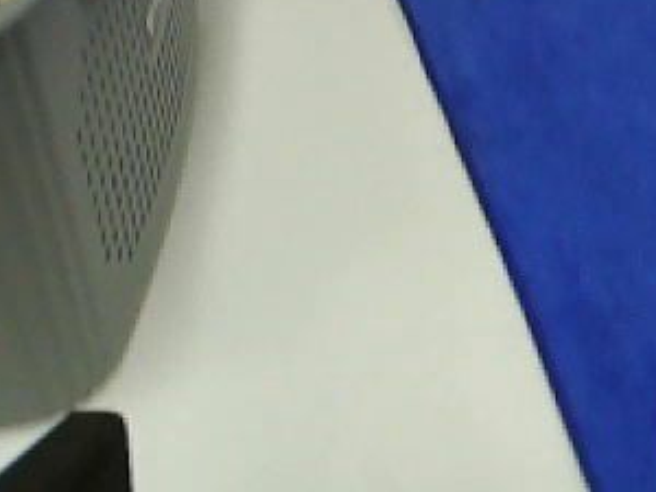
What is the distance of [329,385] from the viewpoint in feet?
1.572

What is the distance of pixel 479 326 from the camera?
49.7 centimetres

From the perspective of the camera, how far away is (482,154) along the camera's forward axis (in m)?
0.576

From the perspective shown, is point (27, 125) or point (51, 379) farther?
point (51, 379)

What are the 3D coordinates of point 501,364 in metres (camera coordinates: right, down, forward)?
(0.078, 0.053, 0.482)

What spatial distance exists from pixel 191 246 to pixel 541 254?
0.569 feet

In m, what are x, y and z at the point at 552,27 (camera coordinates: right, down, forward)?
(0.137, -0.134, 0.649)

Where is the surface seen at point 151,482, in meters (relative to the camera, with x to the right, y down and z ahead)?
(-0.071, 0.096, 0.452)

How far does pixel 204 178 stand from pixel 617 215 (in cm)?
21.6

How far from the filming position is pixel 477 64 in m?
0.628

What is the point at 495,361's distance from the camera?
1.584ft

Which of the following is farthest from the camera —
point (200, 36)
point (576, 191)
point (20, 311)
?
point (200, 36)

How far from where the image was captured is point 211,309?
0.514 m

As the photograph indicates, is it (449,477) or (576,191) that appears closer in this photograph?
(449,477)

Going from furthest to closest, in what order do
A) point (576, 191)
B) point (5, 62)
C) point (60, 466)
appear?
point (576, 191) > point (5, 62) > point (60, 466)

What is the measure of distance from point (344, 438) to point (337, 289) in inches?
3.28

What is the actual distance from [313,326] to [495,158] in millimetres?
146

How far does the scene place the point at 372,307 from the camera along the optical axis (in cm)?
50.9

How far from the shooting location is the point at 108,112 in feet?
1.455

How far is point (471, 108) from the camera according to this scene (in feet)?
1.973

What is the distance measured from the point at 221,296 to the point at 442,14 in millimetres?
253

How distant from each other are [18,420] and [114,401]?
0.129ft

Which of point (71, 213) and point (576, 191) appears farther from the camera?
point (576, 191)
